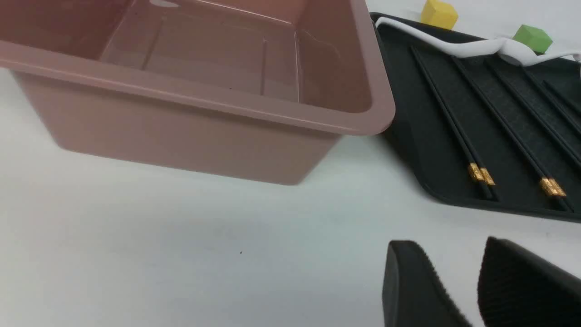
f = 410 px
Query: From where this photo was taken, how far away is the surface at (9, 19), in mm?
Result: about 213 mm
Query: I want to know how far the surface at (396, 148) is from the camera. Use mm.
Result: about 351 mm
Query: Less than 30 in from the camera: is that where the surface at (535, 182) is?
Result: yes
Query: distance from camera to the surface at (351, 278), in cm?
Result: about 25.0 cm
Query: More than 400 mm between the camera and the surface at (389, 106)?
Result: no
